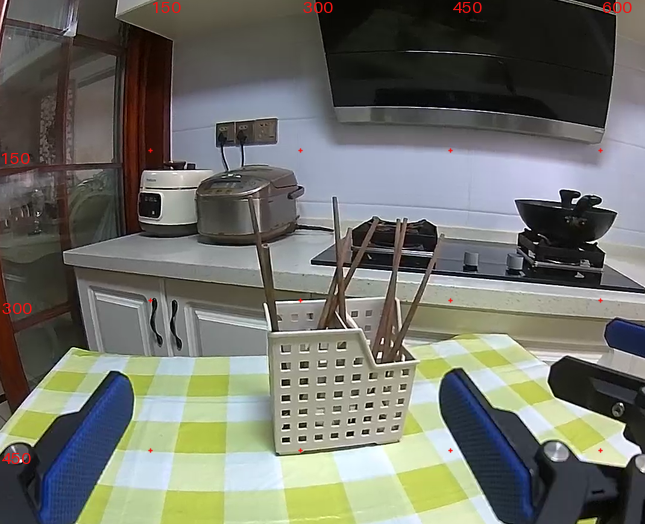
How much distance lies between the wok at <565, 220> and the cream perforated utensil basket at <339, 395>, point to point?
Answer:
About 0.724 m.
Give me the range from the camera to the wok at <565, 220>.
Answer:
About 0.743 m.
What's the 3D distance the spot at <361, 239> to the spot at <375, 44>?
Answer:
About 0.576 m.
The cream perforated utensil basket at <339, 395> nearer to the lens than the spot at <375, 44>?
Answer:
Yes.
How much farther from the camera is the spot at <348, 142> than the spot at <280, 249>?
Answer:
About 0.294 m.
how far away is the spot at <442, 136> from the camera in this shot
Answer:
About 1.149 m.
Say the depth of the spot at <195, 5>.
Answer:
About 1.021 m.
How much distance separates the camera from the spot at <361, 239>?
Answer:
About 0.915 m.
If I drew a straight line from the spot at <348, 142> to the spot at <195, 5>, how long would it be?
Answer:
About 0.744 m.
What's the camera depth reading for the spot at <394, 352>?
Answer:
About 0.386 m.
